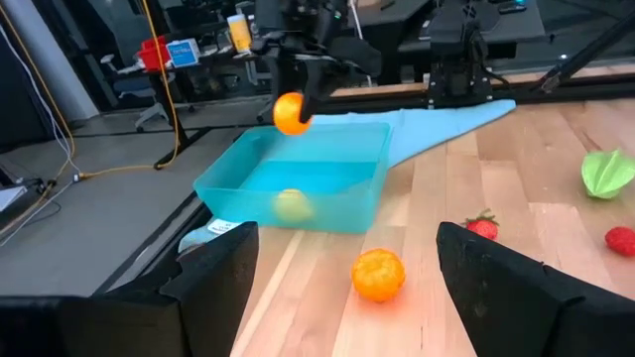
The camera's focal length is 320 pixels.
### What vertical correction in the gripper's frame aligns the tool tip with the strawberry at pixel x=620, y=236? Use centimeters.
9.6cm down

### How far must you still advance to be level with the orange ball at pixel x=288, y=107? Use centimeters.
around 31.0cm

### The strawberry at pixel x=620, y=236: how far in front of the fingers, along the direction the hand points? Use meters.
around 0.170m

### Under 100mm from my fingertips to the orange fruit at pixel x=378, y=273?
no

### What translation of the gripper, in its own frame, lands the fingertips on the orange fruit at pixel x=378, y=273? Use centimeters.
4.3cm to the right, then 12.5cm down, then 15.4cm forward

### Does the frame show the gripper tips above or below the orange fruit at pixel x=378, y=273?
above

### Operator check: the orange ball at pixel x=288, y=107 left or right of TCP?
left

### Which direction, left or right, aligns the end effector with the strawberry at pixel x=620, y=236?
right

